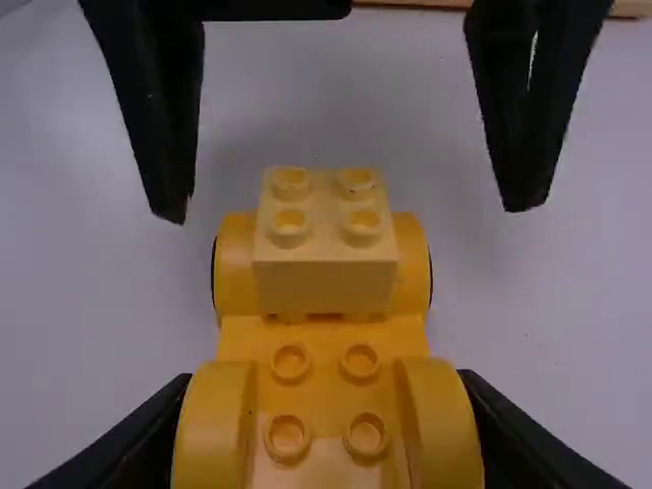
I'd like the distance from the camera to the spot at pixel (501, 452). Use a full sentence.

Looking through the camera, the spot at pixel (501, 452) is about 0.07 m away.

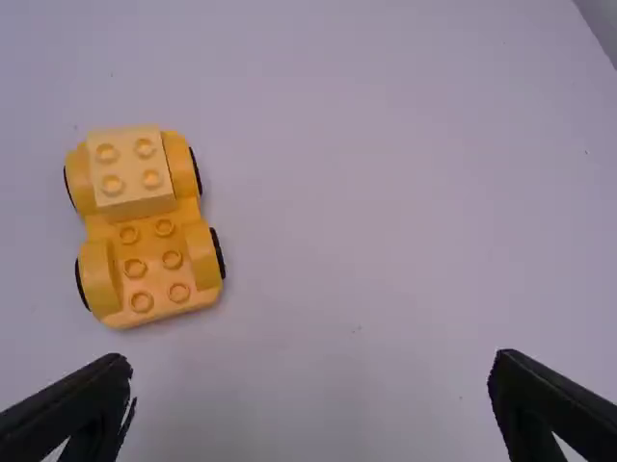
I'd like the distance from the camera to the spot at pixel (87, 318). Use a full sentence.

Looking through the camera, the spot at pixel (87, 318) is about 0.18 m away.

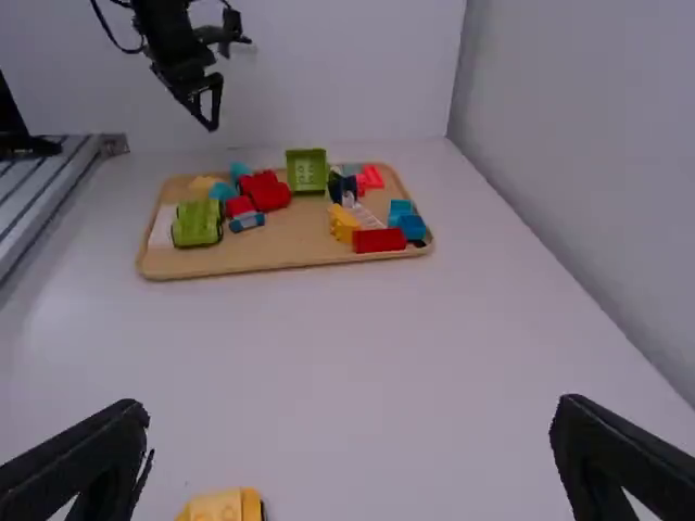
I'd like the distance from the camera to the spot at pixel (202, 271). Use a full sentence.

Looking through the camera, the spot at pixel (202, 271) is about 0.51 m away.

